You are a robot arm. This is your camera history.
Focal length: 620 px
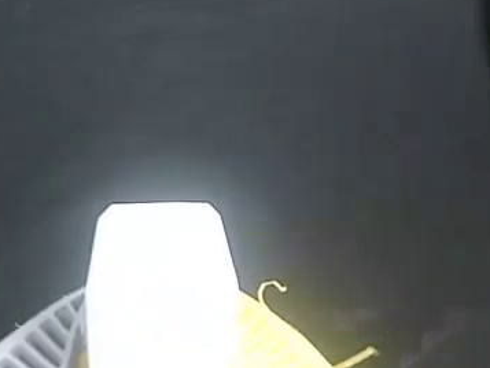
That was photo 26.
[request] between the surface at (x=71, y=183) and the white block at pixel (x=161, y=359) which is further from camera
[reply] The surface at (x=71, y=183).
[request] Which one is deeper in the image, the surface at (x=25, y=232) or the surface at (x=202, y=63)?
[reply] The surface at (x=202, y=63).
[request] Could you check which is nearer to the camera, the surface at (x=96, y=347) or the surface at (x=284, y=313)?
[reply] The surface at (x=96, y=347).
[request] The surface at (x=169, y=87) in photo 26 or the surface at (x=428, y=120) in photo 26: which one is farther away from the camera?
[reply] The surface at (x=428, y=120) in photo 26.
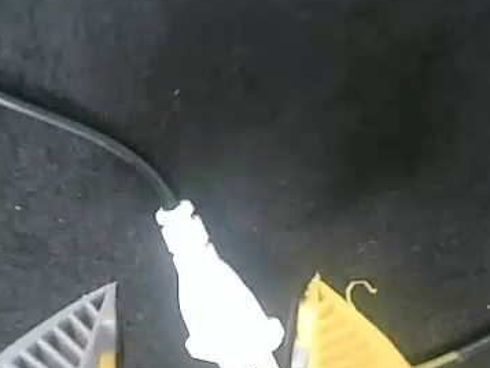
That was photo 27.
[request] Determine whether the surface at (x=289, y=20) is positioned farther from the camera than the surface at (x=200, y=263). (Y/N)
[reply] N.
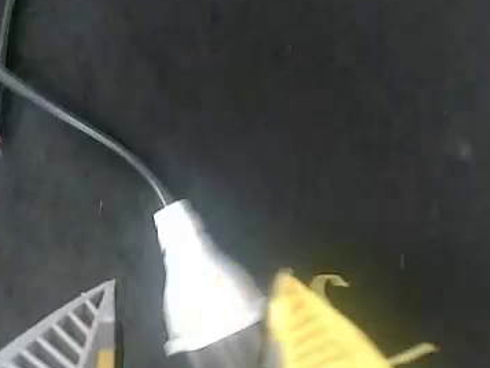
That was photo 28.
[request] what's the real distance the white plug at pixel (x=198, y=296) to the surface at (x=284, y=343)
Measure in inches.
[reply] 1.6 inches.
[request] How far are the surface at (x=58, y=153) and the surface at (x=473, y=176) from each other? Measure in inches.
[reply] 4.7 inches.
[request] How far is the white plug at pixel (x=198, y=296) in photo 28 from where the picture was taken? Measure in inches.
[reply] 5.8 inches.
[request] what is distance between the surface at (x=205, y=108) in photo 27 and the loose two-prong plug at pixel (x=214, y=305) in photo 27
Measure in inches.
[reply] 1.9 inches.
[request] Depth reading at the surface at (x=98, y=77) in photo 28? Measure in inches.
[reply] 7.1 inches.
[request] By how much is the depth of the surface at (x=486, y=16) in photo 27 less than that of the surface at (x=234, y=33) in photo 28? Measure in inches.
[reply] 1.9 inches.
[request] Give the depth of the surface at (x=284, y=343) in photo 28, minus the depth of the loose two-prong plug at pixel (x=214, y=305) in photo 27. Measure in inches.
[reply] -1.6 inches.
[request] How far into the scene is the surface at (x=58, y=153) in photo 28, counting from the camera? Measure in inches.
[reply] 7.0 inches.
